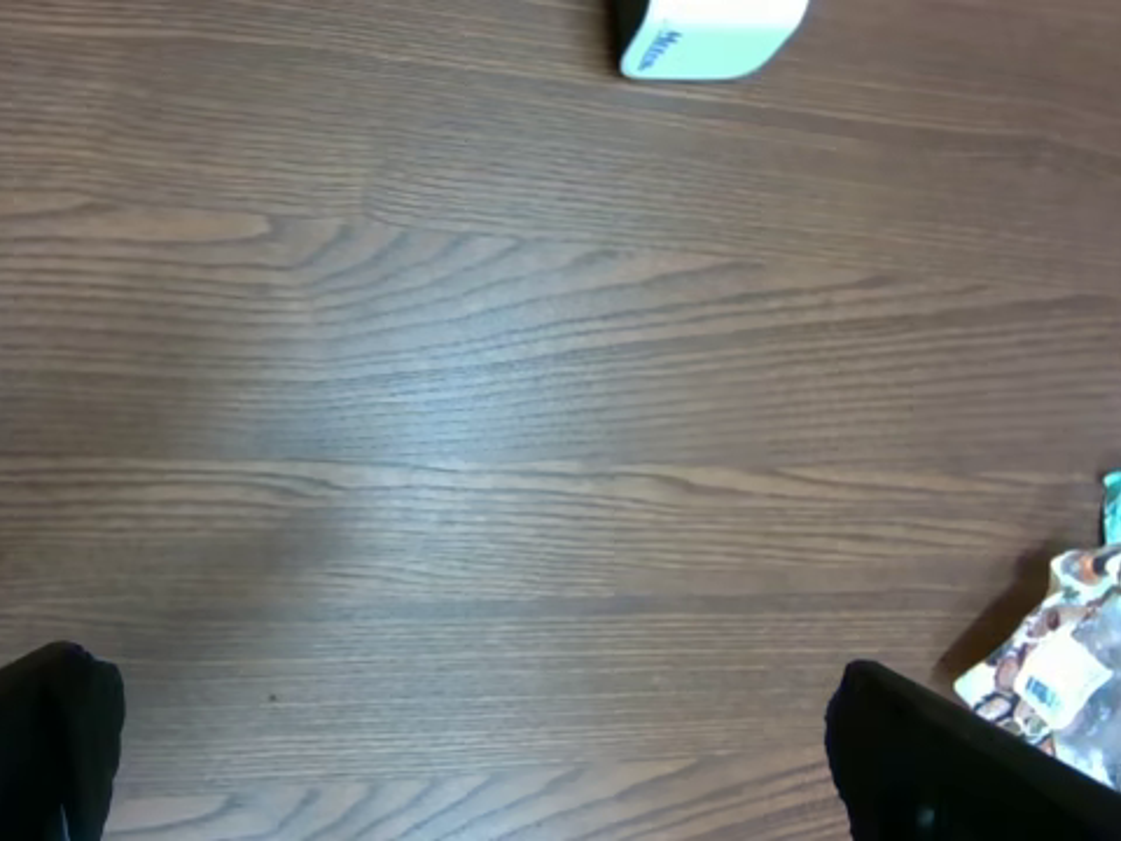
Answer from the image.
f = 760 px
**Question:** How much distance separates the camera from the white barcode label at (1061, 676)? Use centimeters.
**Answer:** 44.6 cm

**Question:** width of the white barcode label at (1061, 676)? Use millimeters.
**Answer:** 49 mm

